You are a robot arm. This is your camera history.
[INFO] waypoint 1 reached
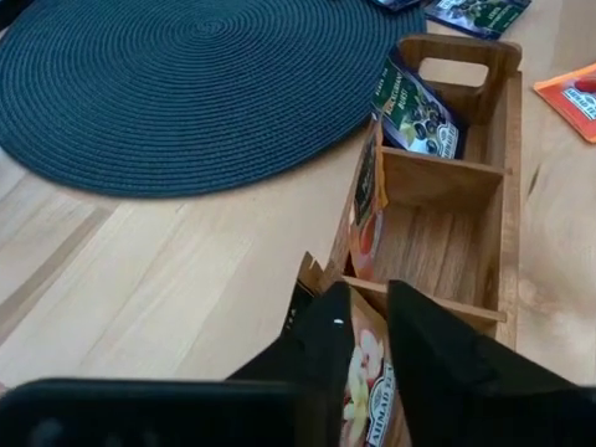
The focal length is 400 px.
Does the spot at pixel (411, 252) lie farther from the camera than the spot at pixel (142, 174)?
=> no
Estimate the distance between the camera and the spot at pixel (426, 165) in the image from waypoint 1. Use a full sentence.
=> The photo places the spot at pixel (426, 165) in the image from waypoint 1 at a depth of 20.7 centimeters.
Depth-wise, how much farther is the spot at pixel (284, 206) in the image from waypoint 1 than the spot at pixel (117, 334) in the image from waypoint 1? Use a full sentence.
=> From the camera, the spot at pixel (284, 206) in the image from waypoint 1 is more distant than the spot at pixel (117, 334) in the image from waypoint 1 by 3.7 centimeters.
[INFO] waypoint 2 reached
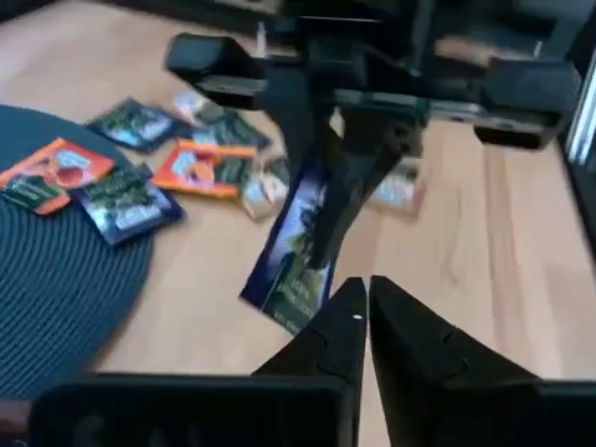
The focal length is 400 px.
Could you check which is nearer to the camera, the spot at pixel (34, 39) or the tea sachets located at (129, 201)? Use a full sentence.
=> Of the two, the spot at pixel (34, 39) and the tea sachets located at (129, 201), the one nearest the camera is the tea sachets located at (129, 201).
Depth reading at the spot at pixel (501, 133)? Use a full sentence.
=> The distance between the lens and the spot at pixel (501, 133) is 19.1 centimeters.
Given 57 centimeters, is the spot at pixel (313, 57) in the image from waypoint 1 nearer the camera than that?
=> yes
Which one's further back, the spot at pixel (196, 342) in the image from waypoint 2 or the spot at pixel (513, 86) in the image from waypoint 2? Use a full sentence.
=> Checking the spot at pixel (196, 342) in the image from waypoint 2 against the spot at pixel (513, 86) in the image from waypoint 2, the farther from the camera turns out to be the spot at pixel (196, 342) in the image from waypoint 2.
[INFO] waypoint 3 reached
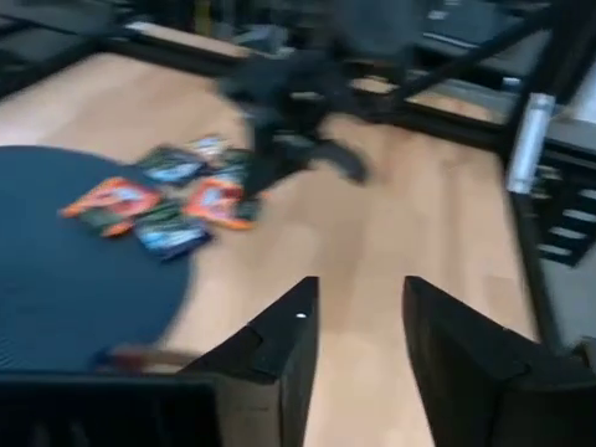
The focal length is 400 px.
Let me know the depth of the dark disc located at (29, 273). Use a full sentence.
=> The distance between the lens and the dark disc located at (29, 273) is 36.8 centimeters.
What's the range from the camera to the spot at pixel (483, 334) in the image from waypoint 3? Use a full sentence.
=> By my estimate, the spot at pixel (483, 334) in the image from waypoint 3 is 7.0 centimeters from the camera.
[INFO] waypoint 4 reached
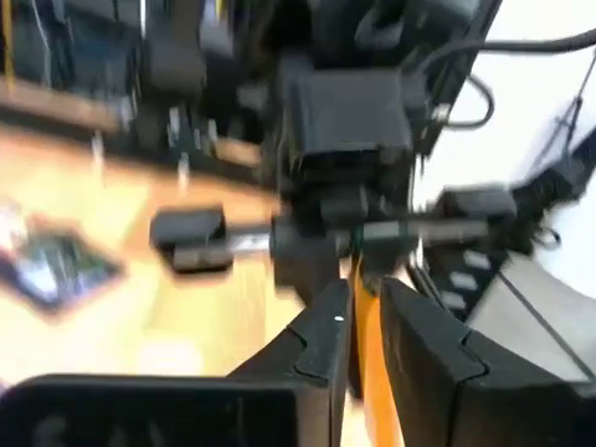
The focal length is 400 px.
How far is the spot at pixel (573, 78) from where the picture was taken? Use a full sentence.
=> In this image, the depth of the spot at pixel (573, 78) is roughly 261.5 centimeters.
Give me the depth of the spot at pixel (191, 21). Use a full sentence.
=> Looking through the camera, the spot at pixel (191, 21) is about 47.0 centimeters away.
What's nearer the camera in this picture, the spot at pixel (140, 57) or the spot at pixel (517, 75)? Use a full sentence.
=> From the camera's viewpoint, the closer of the spot at pixel (140, 57) and the spot at pixel (517, 75) is the spot at pixel (140, 57).
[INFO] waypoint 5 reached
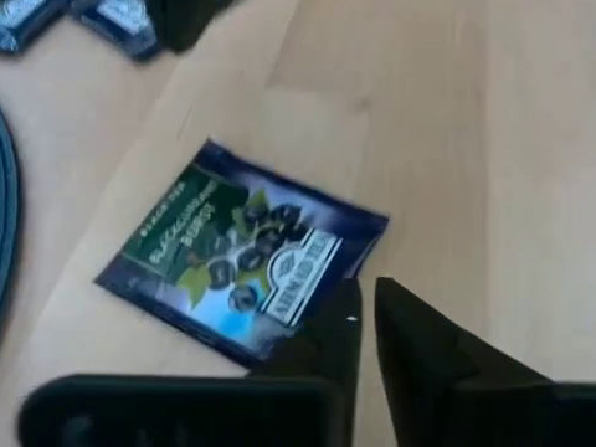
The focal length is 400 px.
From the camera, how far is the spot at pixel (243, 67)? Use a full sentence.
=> From where the picture was taken, the spot at pixel (243, 67) is about 19.0 centimeters away.
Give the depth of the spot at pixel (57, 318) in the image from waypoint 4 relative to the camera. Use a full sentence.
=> The camera sees the spot at pixel (57, 318) in the image from waypoint 4 at a depth of 29.5 centimeters.
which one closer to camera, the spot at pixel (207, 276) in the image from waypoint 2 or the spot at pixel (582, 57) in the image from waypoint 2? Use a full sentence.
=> Between the spot at pixel (207, 276) in the image from waypoint 2 and the spot at pixel (582, 57) in the image from waypoint 2, the one that comes first in depth is the spot at pixel (207, 276) in the image from waypoint 2.
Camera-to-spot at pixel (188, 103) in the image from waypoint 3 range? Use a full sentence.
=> The photo places the spot at pixel (188, 103) in the image from waypoint 3 at a depth of 64.1 centimeters.
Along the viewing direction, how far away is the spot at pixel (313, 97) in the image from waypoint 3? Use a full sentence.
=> By my estimate, the spot at pixel (313, 97) in the image from waypoint 3 is 34.9 centimeters from the camera.
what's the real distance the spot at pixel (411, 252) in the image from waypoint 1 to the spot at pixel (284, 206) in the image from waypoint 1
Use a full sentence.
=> The vector from the spot at pixel (411, 252) in the image from waypoint 1 to the spot at pixel (284, 206) in the image from waypoint 1 has a length of 8.2 centimeters.
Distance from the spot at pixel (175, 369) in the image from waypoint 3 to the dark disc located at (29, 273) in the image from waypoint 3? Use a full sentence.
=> The distance of the dark disc located at (29, 273) in the image from waypoint 3 from the spot at pixel (175, 369) in the image from waypoint 3 is about 19.5 centimeters.
